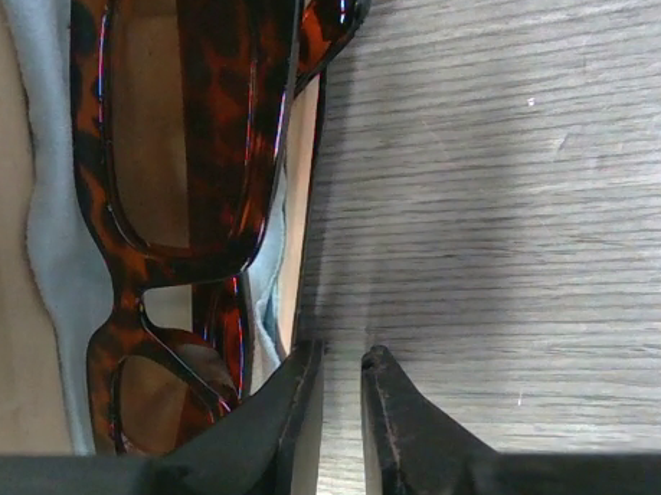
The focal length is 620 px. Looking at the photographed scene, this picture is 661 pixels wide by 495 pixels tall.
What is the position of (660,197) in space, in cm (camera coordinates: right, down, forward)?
(6.2, -0.9, 11.6)

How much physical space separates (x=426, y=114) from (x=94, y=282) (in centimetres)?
7.8

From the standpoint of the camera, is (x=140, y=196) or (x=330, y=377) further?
(x=330, y=377)

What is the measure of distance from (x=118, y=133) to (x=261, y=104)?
30 millimetres

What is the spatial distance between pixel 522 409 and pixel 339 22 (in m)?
0.093

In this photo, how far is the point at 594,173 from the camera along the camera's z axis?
0.118 meters

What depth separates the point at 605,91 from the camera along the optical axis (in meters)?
0.113

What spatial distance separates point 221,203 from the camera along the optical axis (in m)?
0.131

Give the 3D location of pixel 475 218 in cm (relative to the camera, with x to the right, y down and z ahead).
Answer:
(3.0, -0.6, 12.8)

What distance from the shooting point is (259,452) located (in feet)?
0.266

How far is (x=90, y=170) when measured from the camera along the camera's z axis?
129 millimetres

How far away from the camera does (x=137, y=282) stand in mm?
136

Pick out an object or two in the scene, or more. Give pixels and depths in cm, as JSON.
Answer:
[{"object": "sunglasses", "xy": [180, 102], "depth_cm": 12.7}]

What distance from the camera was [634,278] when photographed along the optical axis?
0.401ft

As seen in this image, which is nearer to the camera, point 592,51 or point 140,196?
point 592,51

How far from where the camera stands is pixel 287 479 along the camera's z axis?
82mm

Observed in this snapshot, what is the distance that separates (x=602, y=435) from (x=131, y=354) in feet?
0.353

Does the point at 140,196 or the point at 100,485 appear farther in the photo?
the point at 140,196
